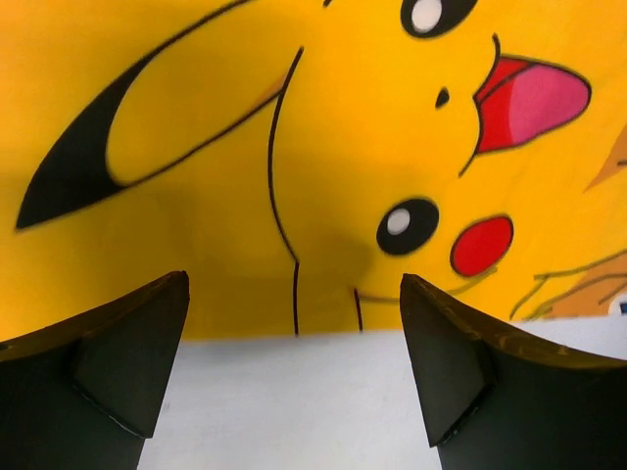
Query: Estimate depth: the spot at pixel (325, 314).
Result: 18.5cm
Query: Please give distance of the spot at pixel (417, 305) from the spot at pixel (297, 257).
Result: 5.8cm
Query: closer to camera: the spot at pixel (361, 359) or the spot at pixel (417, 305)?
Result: the spot at pixel (417, 305)
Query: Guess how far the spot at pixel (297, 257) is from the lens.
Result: 16.4cm
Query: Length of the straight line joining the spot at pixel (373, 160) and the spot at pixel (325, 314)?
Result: 7.7cm
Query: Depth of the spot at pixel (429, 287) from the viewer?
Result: 12.3cm
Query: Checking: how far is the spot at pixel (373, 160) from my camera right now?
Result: 15.0cm
